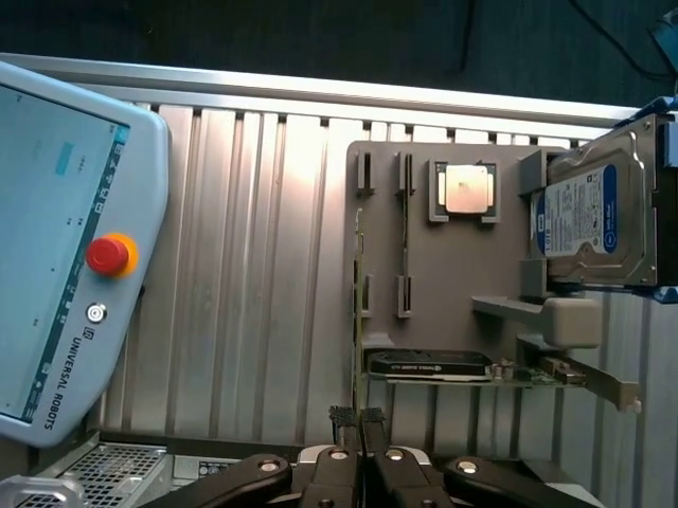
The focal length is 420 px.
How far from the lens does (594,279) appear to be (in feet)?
0.939

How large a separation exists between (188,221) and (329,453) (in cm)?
32.5

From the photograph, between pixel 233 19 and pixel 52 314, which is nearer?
pixel 52 314

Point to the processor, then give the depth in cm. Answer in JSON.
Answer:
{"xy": [466, 191], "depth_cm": 37.0}

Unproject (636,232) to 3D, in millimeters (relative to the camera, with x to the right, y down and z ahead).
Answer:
(180, -16, 250)

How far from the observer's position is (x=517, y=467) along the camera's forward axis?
1.198 feet

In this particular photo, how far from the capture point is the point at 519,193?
38.5 cm

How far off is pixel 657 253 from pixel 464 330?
0.173 m

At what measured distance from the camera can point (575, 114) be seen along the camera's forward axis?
0.397 meters

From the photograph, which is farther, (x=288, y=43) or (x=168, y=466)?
(x=288, y=43)

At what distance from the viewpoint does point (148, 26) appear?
1.229m

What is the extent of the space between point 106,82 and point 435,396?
0.425m

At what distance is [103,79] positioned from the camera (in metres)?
0.386

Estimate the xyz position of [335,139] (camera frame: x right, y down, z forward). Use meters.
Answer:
(-0.003, -0.112, 0.389)

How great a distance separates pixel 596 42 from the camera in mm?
1300

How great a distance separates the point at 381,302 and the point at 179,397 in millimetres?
202

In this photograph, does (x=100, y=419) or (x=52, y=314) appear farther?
(x=100, y=419)

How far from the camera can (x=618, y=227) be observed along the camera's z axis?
0.265m
